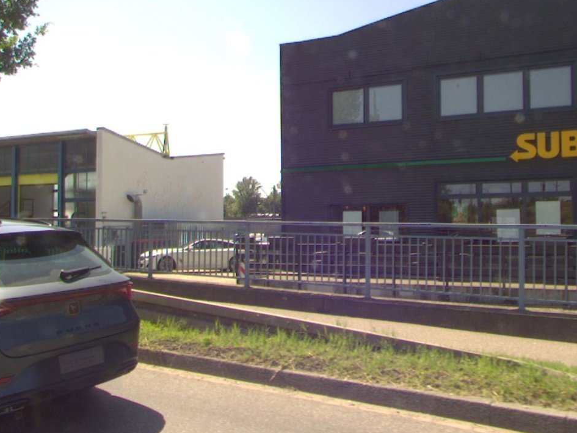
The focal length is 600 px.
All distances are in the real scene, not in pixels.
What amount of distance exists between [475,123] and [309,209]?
5473mm

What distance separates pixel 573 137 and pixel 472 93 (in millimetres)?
2901

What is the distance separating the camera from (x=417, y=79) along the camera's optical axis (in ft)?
56.2

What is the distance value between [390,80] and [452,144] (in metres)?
2.60

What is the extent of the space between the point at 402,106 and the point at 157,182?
17.5 m

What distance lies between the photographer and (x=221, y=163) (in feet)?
123

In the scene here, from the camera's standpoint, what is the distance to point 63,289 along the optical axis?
3.97 m

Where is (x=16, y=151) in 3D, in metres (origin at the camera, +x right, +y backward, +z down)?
(-13.68, -30.36, -3.18)

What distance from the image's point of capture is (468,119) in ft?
54.0

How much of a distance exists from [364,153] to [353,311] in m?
9.70

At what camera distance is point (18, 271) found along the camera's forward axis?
399 centimetres

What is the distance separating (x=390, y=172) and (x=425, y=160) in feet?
3.51

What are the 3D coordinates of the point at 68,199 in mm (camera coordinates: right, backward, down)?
(-10584, -28951, -808)

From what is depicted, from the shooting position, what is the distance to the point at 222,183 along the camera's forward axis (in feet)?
123

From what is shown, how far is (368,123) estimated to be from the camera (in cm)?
1786

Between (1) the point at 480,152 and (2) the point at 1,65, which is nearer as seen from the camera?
(2) the point at 1,65

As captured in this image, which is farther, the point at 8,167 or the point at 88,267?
the point at 8,167

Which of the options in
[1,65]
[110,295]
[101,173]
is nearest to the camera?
[110,295]

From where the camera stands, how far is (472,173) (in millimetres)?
16406

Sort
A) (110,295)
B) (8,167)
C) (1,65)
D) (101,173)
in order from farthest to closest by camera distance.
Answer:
(8,167) → (101,173) → (1,65) → (110,295)

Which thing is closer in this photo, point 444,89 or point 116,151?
point 444,89

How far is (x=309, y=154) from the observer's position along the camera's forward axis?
18.6m

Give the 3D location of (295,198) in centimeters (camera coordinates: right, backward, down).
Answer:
(21, -1878, -55)
